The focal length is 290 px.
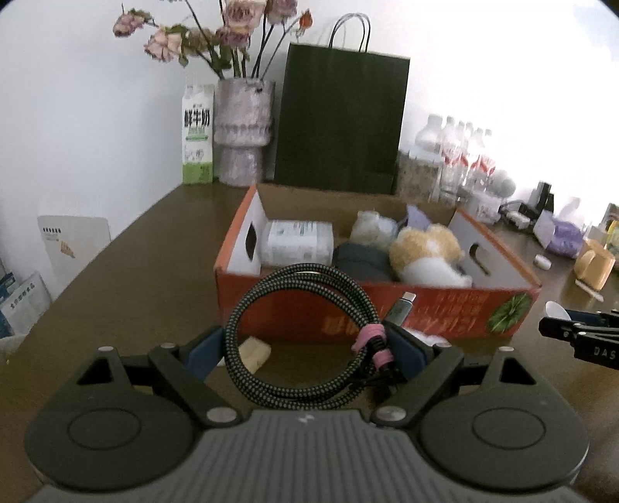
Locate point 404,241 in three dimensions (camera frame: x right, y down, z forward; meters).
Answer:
(0.112, -0.020, 0.316)

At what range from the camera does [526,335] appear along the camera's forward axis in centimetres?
27.3

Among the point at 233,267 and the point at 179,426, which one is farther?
the point at 233,267

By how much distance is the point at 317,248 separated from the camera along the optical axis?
327 mm

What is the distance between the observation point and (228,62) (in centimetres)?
47.8

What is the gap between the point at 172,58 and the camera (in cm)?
40.3

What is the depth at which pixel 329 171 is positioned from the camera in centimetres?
59.5

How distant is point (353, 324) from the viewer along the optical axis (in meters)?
0.24

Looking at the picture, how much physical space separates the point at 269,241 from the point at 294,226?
0.04 m

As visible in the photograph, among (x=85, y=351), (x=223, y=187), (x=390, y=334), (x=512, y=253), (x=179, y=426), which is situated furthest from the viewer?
(x=223, y=187)

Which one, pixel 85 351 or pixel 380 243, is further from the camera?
pixel 380 243

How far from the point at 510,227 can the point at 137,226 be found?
0.83 meters

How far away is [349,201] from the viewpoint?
41.9 cm

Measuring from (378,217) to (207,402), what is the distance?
342mm

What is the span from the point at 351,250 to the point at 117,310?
0.904 ft

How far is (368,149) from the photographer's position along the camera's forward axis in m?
0.56

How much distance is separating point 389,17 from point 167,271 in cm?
72.1

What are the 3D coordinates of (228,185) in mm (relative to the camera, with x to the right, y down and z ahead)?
(-178, -166, 626)

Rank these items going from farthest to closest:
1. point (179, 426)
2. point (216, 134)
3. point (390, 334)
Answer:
point (216, 134), point (390, 334), point (179, 426)

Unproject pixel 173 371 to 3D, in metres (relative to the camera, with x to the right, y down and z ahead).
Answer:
(-0.040, 0.034, 0.076)

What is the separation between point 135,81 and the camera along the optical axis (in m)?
0.57

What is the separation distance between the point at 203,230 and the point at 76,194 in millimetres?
717

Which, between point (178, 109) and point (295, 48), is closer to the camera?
point (295, 48)
